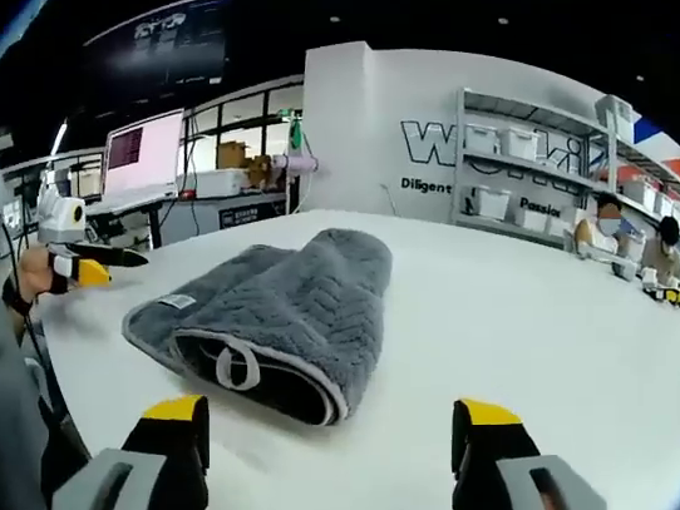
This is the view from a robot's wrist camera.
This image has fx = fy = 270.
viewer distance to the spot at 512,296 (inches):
15
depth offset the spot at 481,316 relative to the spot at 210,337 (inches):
6
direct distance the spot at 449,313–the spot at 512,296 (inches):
6
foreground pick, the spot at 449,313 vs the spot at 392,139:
spot at 449,313
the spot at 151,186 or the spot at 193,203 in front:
spot at 151,186
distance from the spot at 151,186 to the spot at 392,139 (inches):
96
